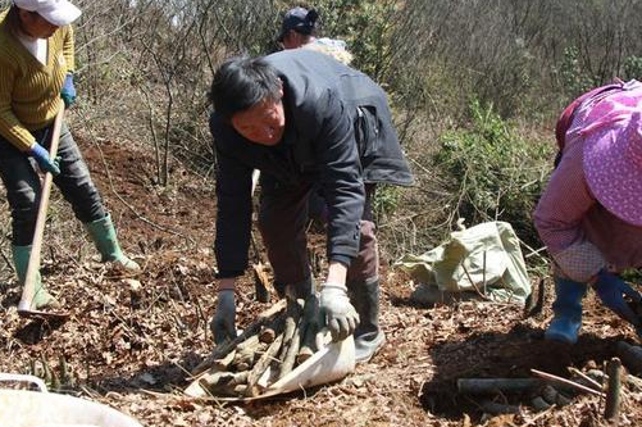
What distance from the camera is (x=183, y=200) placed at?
845 centimetres

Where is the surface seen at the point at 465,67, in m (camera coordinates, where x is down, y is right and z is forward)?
(-2.44, 2.41, 14.17)

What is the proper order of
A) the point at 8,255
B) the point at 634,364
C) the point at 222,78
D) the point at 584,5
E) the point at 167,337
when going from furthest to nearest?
the point at 584,5 > the point at 8,255 > the point at 167,337 > the point at 634,364 > the point at 222,78

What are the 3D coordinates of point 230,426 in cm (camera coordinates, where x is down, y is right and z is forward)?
(82, -35, 331)

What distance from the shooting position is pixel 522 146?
844 cm

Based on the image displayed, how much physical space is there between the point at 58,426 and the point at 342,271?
1.34 metres

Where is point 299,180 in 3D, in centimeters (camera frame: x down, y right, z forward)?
(-14, -9, 359)

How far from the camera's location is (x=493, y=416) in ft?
11.2

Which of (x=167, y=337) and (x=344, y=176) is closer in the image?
(x=344, y=176)

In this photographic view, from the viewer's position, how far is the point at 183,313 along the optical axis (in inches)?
193

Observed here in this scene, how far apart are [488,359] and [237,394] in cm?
116

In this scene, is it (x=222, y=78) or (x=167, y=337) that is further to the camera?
(x=167, y=337)

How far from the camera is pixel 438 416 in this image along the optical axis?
3.56 m

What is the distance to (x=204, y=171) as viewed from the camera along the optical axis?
910 centimetres

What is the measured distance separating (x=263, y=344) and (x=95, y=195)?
2.09 meters

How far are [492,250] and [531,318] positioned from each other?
0.85m

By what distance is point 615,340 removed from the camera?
3.81 metres

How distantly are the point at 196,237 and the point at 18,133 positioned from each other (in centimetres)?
261

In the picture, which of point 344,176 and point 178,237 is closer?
point 344,176

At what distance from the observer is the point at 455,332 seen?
14.3 ft

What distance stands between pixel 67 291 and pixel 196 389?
1952mm

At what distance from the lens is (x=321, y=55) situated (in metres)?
3.62

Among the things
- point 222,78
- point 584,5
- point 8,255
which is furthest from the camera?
point 584,5
